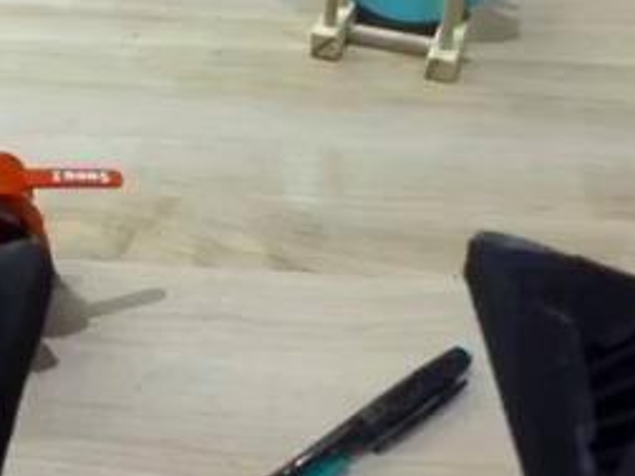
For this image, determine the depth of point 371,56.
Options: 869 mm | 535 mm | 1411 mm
535 mm
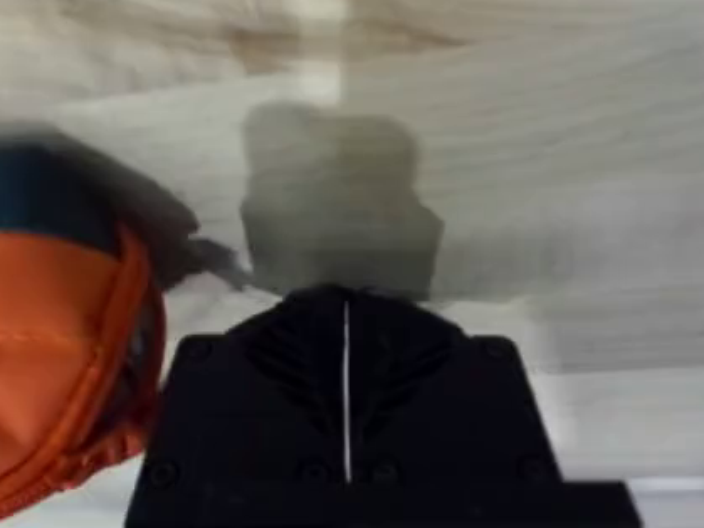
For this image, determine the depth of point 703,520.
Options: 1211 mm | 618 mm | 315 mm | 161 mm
315 mm
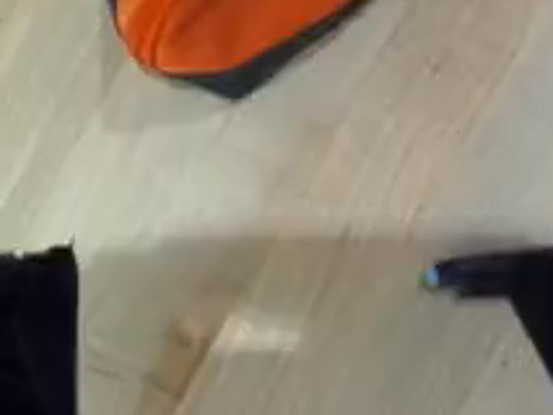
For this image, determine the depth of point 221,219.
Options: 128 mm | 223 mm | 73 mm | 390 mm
390 mm
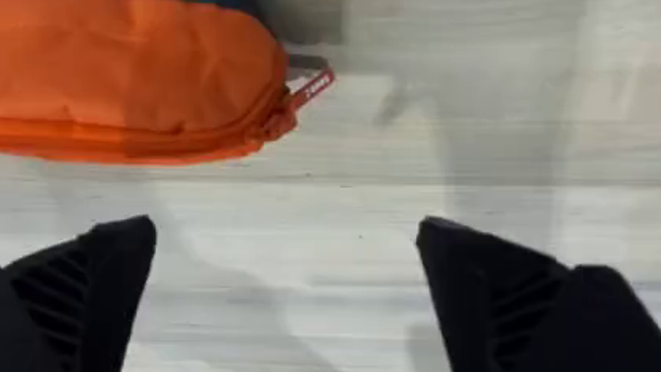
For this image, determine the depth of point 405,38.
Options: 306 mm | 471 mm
306 mm
